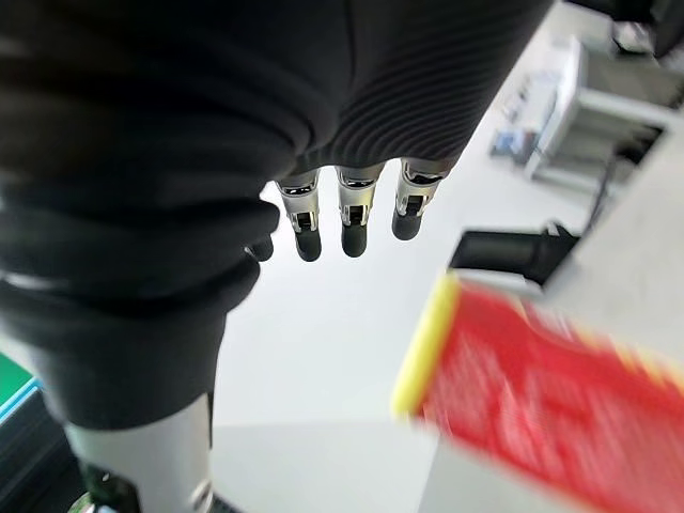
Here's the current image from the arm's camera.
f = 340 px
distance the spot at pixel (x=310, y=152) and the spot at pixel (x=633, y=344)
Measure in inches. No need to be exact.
That's roughly 18 in.
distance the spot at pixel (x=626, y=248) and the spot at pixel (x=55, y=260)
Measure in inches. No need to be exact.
That's roughly 26 in.
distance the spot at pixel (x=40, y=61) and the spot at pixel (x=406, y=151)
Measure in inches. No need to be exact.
That's roughly 3 in.
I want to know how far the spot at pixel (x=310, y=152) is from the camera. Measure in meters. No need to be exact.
Somewhere near 0.08 m.
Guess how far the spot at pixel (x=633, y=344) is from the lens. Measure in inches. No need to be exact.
The camera is 15 in from the spot at pixel (x=633, y=344).
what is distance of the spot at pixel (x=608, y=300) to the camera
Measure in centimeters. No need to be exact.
47 cm.
